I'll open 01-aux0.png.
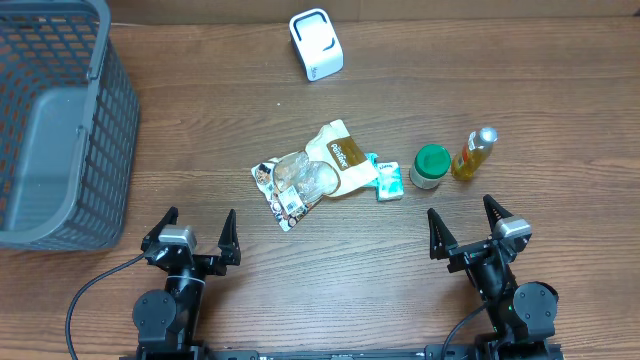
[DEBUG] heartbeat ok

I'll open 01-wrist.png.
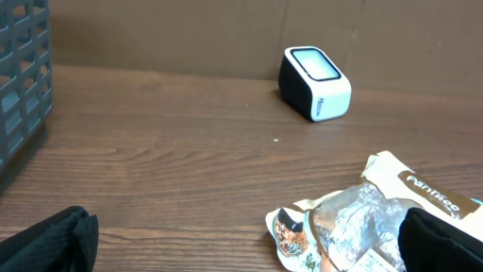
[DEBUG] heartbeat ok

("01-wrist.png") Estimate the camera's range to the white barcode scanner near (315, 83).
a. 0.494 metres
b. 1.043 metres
a
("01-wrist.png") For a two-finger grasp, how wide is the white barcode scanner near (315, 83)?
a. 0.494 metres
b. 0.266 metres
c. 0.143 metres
c
